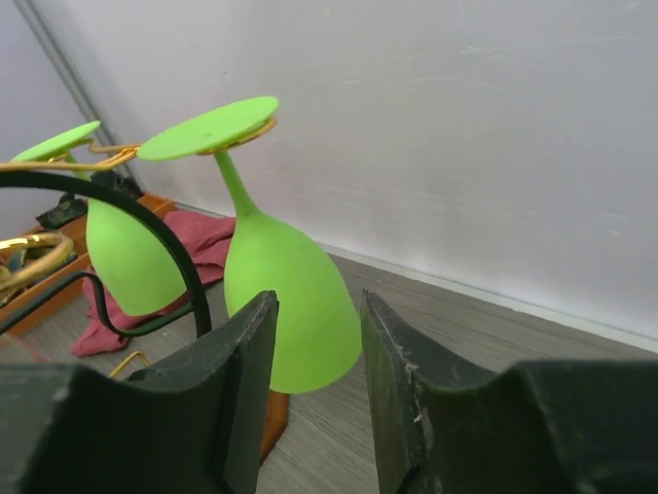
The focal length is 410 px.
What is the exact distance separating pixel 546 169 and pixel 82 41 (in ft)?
2.537

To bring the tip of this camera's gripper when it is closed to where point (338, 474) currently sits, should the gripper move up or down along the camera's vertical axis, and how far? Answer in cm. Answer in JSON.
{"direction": "down", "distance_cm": 15.5}

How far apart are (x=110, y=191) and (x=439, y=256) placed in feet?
1.105

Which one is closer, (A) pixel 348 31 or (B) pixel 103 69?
(A) pixel 348 31

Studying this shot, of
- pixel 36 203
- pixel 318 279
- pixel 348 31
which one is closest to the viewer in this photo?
pixel 318 279

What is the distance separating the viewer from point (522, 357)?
0.349 m

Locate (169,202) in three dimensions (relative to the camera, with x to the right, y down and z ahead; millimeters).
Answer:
(-273, -87, 713)

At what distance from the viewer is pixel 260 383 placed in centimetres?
11.0

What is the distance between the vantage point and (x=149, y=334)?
50.7cm

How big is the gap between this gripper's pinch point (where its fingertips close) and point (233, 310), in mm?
111

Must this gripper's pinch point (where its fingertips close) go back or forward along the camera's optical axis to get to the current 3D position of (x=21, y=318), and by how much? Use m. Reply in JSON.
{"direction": "forward", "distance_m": 0.083}

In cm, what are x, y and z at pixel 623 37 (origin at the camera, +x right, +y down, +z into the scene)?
(18.4, -13.1, 24.5)

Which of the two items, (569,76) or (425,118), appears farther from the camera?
(425,118)

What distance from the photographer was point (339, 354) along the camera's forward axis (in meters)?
0.254

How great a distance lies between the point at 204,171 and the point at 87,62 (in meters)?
0.312

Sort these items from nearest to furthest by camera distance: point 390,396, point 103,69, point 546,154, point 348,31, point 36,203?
point 390,396
point 546,154
point 348,31
point 103,69
point 36,203

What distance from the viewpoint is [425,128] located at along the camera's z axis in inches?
14.65

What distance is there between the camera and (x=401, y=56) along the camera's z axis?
0.345 meters

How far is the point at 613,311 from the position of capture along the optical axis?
1.166 feet

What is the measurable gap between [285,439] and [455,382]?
12.47 inches

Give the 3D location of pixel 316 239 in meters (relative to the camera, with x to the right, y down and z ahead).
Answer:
(-0.011, -0.018, 0.595)

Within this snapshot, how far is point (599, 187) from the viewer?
0.304 m

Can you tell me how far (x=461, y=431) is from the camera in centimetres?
5.0

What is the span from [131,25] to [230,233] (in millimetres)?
332

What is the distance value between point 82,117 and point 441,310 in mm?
828

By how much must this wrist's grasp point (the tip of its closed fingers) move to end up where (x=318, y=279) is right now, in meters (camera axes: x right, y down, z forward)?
(-0.001, -0.001, 0.091)

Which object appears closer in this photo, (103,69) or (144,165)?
(103,69)
